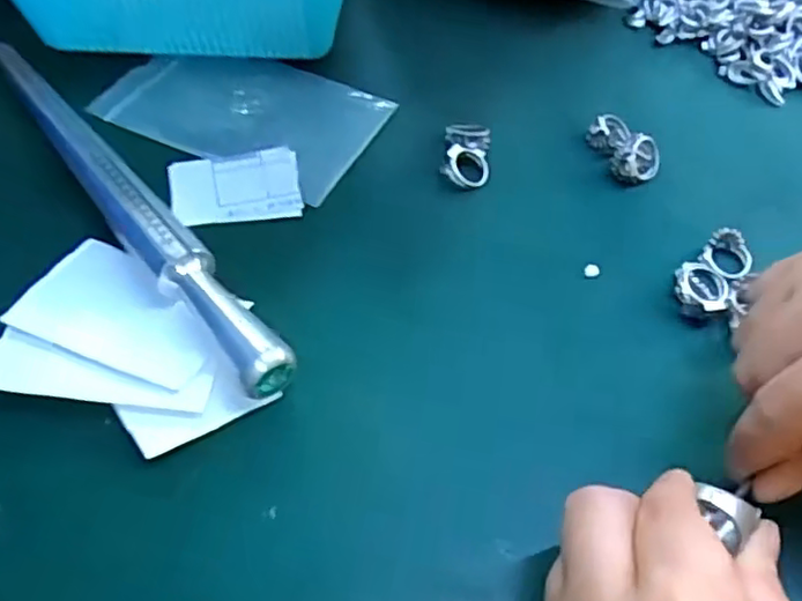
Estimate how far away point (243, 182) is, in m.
0.320
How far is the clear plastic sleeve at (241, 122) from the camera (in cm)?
35.5
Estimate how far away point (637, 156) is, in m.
0.340
